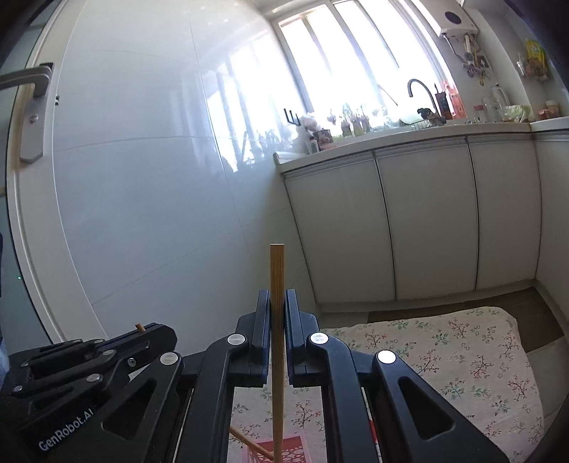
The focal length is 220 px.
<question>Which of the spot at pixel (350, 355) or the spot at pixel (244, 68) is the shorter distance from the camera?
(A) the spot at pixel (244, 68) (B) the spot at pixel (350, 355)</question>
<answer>(B)</answer>
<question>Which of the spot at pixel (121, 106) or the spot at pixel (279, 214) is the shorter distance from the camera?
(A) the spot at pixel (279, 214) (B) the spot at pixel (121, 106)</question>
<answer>(B)</answer>
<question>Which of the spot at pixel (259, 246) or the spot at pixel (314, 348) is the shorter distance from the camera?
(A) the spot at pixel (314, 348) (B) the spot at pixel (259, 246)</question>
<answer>(A)</answer>
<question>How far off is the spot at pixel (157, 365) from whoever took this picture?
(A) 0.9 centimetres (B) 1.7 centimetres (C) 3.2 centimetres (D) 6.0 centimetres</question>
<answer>(D)</answer>
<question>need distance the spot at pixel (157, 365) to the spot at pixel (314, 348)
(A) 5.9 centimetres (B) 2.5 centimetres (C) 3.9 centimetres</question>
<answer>(A)</answer>
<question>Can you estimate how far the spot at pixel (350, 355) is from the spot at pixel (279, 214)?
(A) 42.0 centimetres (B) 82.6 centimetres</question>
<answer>(B)</answer>
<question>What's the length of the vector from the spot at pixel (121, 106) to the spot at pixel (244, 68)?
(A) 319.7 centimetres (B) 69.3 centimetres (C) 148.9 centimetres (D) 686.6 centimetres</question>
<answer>(B)</answer>
